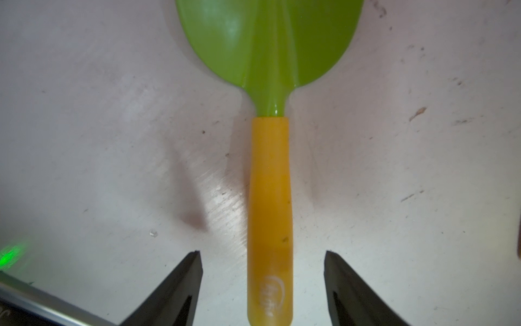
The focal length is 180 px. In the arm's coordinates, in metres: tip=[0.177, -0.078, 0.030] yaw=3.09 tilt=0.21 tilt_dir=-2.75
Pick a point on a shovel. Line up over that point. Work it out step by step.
Shovel: pixel (269, 197)
Where the gripper would land: (261, 263)
Gap right in the picture ~ 0.004 m
Gap up in the picture ~ 0.037 m
Picture right, in the arm's axes = (cos(yaw), sin(yaw)) = (cos(3.09), sin(3.09)) = (-0.999, 0.052)
Picture up, in the arm's axes = (-sin(yaw), cos(yaw)) = (-0.052, -0.999)
Move = gap right * picture right + gap up * picture up = 0.004 * (-0.999, 0.052) + 0.037 * (-0.052, -0.999) = (-0.006, -0.037) m
New position = tip + move = (0.177, -0.078) + (-0.006, -0.037) = (0.171, -0.115) m
Length of the move = sqrt((-0.006)**2 + (-0.037)**2) = 0.037 m
Lined up before moving (within 0.02 m)? 0.037 >= 0.02, so no
